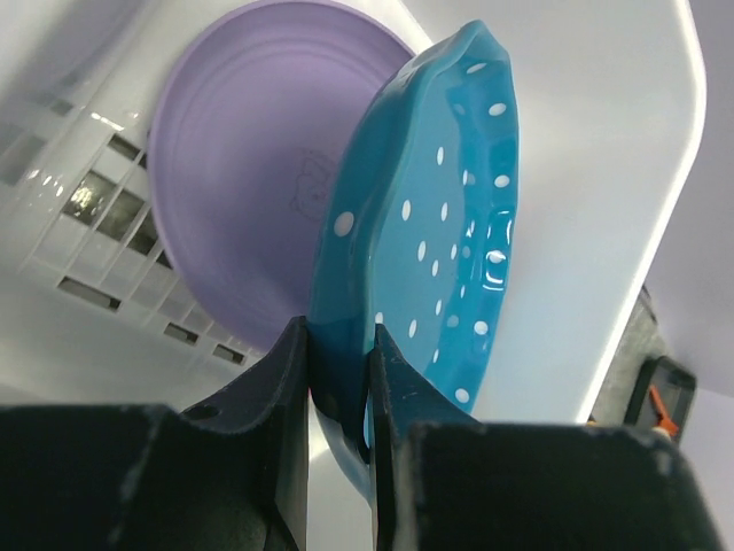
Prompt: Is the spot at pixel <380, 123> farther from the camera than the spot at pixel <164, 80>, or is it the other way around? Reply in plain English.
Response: Of the two, the spot at pixel <380, 123> and the spot at pixel <164, 80>, the farther is the spot at pixel <164, 80>.

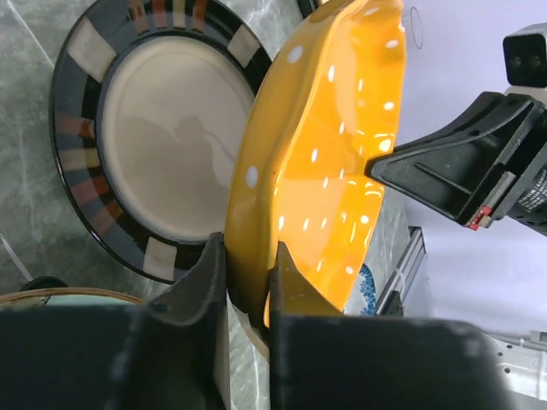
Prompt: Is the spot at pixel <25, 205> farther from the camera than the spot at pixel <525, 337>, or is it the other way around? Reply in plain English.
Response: Of the two, the spot at pixel <25, 205> and the spot at pixel <525, 337>, the farther is the spot at pixel <525, 337>.

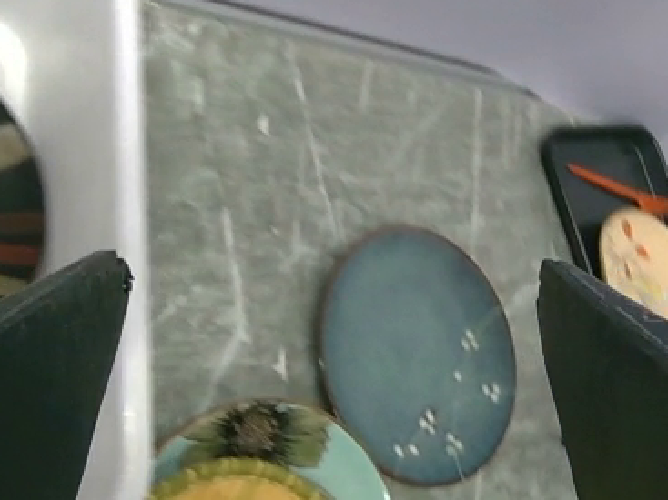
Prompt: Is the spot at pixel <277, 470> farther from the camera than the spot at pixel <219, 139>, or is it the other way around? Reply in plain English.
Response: Of the two, the spot at pixel <277, 470> and the spot at pixel <219, 139>, the farther is the spot at pixel <219, 139>.

